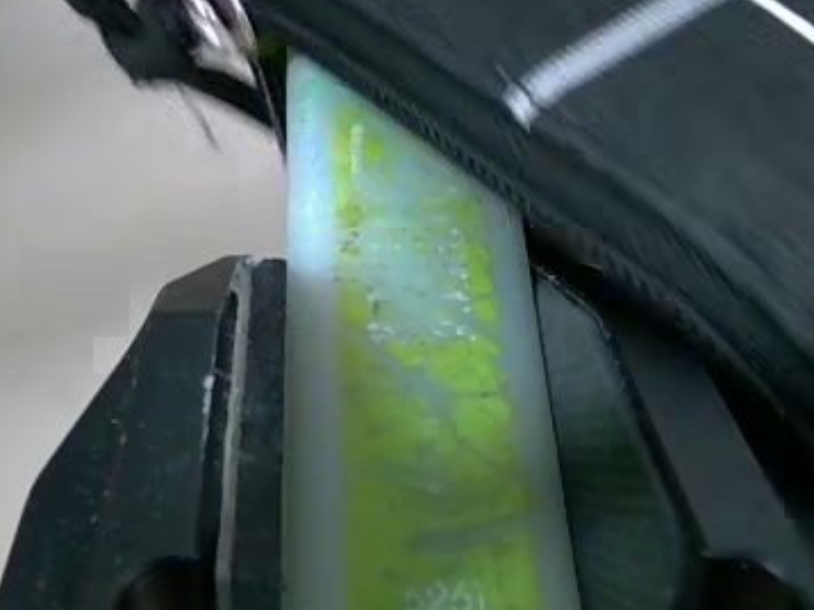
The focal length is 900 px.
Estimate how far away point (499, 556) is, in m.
0.07
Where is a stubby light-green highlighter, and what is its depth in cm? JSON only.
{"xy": [408, 422], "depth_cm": 7.3}
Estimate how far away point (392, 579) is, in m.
0.07
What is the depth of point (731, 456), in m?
0.06
